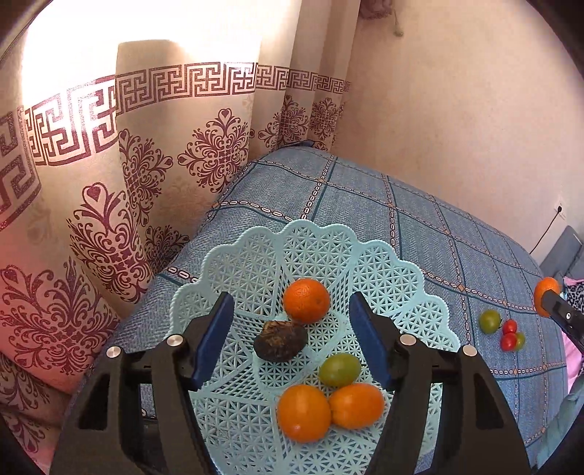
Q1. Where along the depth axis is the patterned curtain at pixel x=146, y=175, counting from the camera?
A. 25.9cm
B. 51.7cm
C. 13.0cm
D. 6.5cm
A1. A

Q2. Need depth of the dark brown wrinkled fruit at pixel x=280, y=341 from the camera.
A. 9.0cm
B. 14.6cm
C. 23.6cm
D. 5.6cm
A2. B

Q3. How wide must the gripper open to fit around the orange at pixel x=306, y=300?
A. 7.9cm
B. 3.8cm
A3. B

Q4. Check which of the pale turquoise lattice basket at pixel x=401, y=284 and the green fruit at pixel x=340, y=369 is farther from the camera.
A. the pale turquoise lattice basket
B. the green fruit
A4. A

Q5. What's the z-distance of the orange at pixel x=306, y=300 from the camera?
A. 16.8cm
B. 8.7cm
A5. A

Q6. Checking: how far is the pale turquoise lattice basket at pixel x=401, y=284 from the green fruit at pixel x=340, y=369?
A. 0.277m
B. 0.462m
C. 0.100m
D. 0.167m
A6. C

